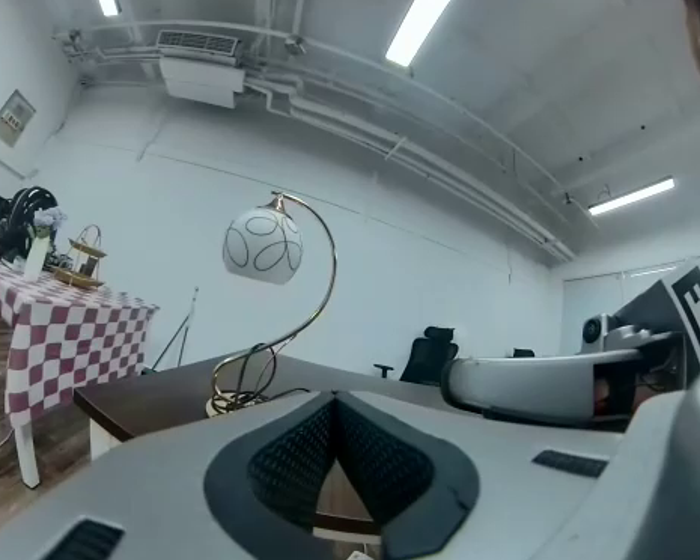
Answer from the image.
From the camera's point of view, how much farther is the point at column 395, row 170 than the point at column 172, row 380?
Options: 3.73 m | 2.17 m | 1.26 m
2.17 m
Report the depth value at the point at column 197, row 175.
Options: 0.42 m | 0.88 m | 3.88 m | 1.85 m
1.85 m
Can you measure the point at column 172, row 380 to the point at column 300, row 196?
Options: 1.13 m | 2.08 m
2.08 m
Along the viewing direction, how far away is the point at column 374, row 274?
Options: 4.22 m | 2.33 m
2.33 m
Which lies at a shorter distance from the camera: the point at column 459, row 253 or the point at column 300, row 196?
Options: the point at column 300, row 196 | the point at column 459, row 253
the point at column 300, row 196
